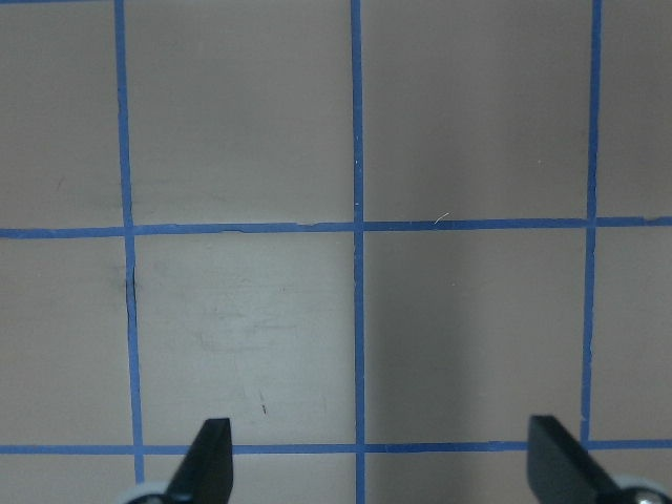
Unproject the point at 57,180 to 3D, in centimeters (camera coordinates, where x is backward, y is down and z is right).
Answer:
(-50.6, -7.4, -29.6)

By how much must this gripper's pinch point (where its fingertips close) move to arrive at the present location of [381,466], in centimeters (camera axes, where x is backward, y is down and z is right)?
(-36.4, 17.5, 3.3)

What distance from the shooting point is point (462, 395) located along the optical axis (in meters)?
0.52

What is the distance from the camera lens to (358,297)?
0.51 metres

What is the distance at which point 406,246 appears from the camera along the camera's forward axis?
0.51 meters

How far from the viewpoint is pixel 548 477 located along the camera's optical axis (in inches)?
5.16

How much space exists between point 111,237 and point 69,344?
0.410ft

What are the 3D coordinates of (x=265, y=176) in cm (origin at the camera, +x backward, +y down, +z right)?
(-50.3, -7.7, -7.8)

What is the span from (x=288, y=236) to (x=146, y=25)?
25.8 cm

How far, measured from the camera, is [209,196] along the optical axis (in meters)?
0.51

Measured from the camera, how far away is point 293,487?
0.53 metres

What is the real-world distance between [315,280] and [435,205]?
147 mm

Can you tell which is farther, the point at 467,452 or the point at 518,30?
the point at 467,452

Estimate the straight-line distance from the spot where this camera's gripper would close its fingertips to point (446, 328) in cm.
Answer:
36.7

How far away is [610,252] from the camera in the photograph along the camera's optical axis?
50.5cm

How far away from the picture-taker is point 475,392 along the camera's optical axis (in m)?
0.52

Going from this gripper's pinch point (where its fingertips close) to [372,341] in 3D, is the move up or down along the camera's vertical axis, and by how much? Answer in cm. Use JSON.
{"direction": "down", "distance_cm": 3.8}

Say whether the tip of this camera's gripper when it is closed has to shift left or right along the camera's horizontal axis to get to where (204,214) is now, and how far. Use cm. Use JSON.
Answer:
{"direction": "left", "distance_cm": 15.4}

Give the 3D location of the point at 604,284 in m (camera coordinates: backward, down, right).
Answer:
(-0.507, 0.034, 0.276)

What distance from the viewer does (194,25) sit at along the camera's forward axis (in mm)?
493

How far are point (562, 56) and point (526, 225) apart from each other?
0.571ft

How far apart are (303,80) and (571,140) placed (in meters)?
0.28

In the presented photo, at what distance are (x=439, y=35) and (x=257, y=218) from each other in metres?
0.26

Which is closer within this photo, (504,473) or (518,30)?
(518,30)
